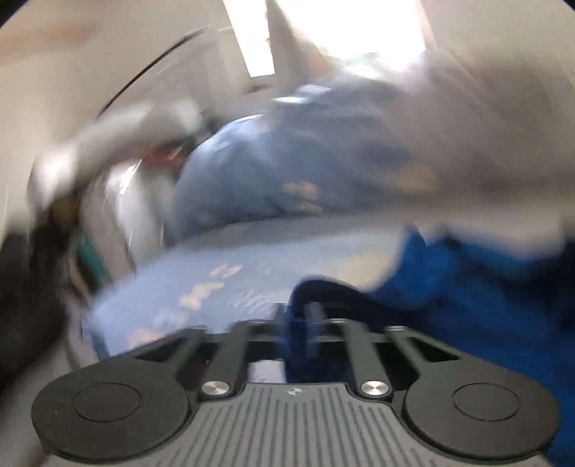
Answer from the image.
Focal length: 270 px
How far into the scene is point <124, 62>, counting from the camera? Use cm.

Roughly 134.0 centimeters.

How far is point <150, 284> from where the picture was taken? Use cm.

Roughly 44.4 centimeters.

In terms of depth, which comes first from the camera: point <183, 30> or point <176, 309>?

Point <176, 309>.

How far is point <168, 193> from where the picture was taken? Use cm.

Roughly 91.2 centimeters.

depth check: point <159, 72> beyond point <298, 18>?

Yes.

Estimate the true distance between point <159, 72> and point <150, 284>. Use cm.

Roughly 148.5 centimeters.

